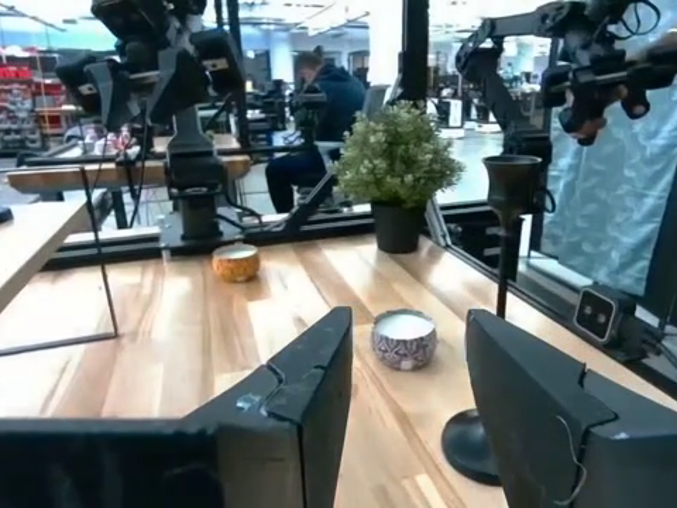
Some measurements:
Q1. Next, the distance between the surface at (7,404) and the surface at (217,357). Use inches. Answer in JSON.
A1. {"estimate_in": 6.8}

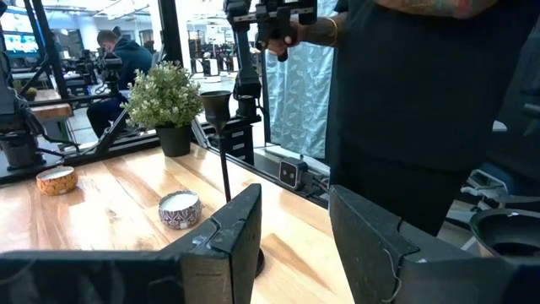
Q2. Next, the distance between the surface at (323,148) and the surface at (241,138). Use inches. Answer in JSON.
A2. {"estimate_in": 73.4}

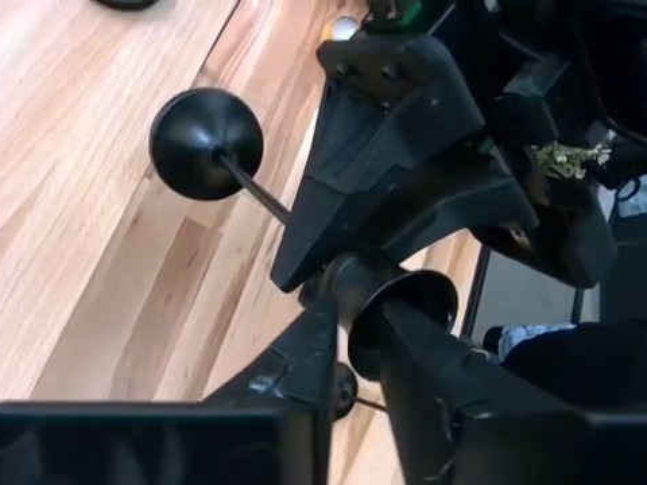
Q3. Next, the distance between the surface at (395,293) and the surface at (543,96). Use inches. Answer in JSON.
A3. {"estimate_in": 2.8}

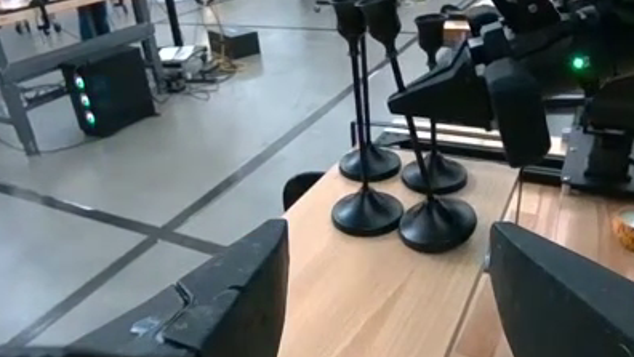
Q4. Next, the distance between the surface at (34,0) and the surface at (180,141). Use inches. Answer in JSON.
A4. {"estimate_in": 48.0}

